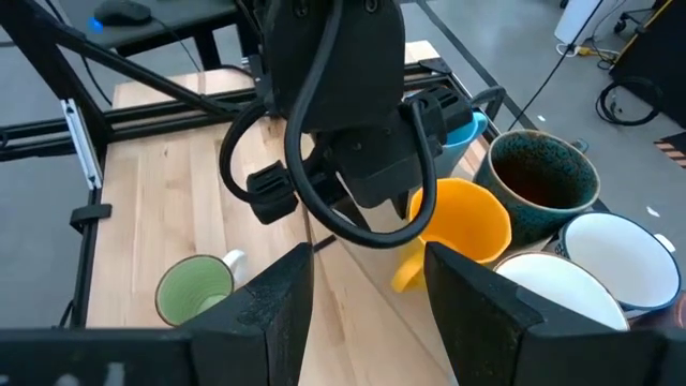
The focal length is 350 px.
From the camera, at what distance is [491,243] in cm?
31.7

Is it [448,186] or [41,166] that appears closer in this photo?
[448,186]

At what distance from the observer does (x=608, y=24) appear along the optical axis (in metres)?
2.567

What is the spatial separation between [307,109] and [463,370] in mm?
111

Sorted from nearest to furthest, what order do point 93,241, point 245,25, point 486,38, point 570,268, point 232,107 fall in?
point 570,268 < point 93,241 < point 232,107 < point 245,25 < point 486,38

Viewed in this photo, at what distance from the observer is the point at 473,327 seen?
2.99 inches

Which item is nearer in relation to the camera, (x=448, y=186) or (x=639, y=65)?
(x=448, y=186)

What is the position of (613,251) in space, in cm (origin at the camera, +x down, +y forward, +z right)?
(4.6, 28.0, 22.2)

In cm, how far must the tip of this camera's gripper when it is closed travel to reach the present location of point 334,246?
45.1

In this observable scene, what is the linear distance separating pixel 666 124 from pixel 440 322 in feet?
8.837

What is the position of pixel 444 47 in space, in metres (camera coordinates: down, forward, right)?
(-1.060, 2.492, 0.748)

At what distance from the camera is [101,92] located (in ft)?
2.377

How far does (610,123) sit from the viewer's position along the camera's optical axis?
200.3 centimetres

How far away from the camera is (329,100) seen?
0.161 metres

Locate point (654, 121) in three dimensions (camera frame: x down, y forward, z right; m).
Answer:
(-0.428, 2.007, 1.829)

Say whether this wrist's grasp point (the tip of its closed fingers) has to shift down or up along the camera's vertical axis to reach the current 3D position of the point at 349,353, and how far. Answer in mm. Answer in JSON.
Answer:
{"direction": "down", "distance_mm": 191}

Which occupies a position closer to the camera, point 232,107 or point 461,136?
point 461,136

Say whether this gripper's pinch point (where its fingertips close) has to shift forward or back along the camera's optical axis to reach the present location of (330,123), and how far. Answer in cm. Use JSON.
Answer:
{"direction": "forward", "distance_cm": 5.9}

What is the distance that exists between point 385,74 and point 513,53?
2.782 metres

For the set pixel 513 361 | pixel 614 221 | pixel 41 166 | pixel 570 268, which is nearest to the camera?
pixel 513 361

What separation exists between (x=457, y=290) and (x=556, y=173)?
0.330 metres

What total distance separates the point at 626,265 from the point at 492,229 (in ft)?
0.331

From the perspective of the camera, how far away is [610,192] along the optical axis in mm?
1696

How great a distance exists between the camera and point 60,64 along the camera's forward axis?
0.539 meters

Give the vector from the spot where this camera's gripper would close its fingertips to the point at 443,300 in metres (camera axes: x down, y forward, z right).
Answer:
(0.009, -0.018, 0.016)

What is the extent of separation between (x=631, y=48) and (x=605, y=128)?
0.521 m

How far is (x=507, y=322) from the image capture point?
63mm
